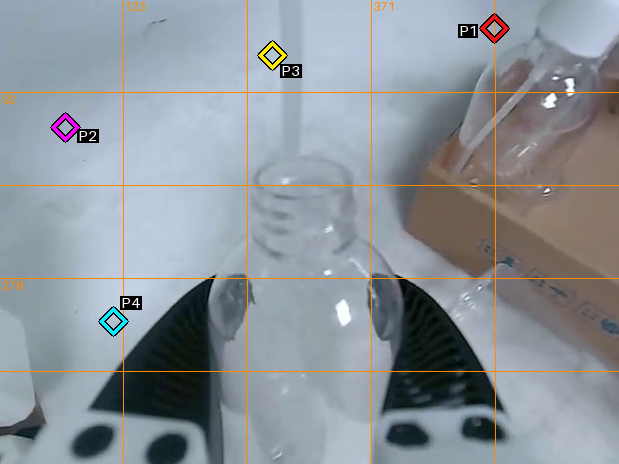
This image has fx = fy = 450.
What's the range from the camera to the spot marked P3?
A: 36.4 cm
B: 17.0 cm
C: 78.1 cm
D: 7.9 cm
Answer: A: 36.4 cm
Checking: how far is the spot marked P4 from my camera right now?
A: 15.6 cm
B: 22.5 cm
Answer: B: 22.5 cm
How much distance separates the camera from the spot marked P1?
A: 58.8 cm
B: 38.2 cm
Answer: B: 38.2 cm
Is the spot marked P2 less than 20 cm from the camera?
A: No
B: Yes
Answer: A: No
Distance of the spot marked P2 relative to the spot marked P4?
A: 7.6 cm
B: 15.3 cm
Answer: B: 15.3 cm
